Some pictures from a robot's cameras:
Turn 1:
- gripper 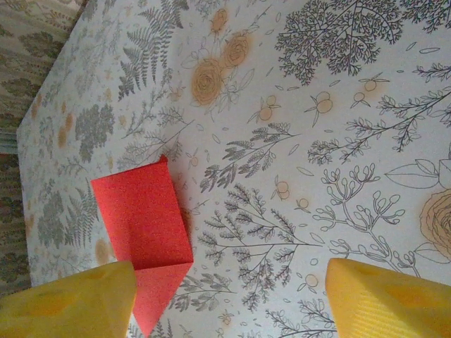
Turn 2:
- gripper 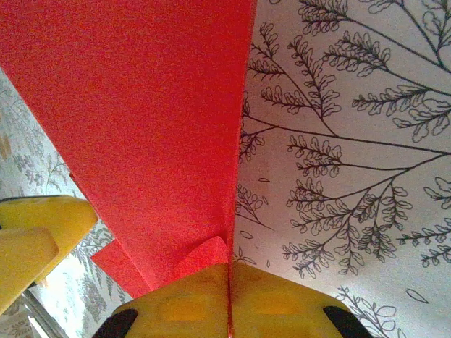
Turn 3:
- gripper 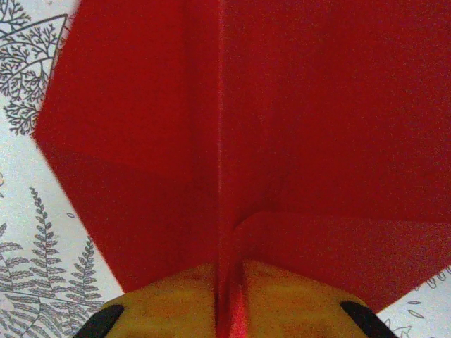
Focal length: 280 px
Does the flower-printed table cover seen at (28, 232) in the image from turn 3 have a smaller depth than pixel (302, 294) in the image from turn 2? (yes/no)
no
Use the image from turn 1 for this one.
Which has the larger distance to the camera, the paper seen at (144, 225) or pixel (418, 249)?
the paper seen at (144, 225)
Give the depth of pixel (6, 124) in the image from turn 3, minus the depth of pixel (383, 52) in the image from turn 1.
-6.7 cm
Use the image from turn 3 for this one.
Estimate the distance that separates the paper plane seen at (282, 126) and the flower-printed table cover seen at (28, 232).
10.7 cm
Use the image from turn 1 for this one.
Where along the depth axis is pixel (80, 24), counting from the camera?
45.2 cm
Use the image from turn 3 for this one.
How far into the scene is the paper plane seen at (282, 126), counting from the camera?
8.3 cm
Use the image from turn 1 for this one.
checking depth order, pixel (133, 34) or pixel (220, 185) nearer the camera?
pixel (220, 185)
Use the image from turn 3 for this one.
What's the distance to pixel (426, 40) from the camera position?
7.4 cm
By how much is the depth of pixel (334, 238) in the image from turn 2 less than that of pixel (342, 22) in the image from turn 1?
9.0 cm
